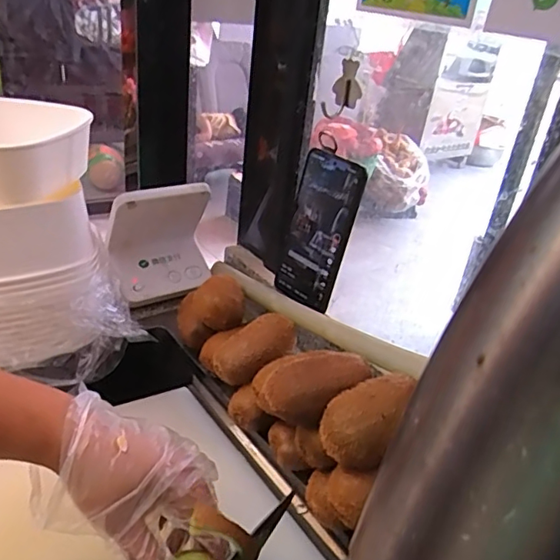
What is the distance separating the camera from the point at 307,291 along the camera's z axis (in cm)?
57.5

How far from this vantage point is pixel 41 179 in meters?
0.472

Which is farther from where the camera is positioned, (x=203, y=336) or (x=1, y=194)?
(x=203, y=336)

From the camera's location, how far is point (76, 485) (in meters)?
0.324

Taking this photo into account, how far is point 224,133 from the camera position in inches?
109.51

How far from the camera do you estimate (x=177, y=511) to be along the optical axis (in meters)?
0.343

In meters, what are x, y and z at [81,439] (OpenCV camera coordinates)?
(-0.120, 0.097, 0.329)

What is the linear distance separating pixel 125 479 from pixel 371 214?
270.1cm

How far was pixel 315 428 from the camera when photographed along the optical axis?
39.5 centimetres

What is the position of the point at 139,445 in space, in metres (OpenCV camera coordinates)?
(-0.088, 0.104, 0.341)

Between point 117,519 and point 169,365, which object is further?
point 169,365

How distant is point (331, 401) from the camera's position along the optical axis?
0.374 meters

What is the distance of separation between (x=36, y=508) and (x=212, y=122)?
2.668 metres

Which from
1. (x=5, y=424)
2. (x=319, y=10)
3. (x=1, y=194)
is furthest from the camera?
(x=319, y=10)

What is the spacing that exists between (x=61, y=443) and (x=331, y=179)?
1.122 ft

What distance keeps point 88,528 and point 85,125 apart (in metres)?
0.370

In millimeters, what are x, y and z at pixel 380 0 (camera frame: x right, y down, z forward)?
(86, -239, 464)

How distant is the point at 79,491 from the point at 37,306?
231 millimetres

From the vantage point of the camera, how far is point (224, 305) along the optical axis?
53.5 cm

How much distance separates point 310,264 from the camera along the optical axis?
1.842ft

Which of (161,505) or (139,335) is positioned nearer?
(161,505)

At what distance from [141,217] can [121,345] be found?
0.145 m

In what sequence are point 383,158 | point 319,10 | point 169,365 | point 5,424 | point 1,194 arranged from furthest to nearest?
point 383,158, point 169,365, point 319,10, point 1,194, point 5,424
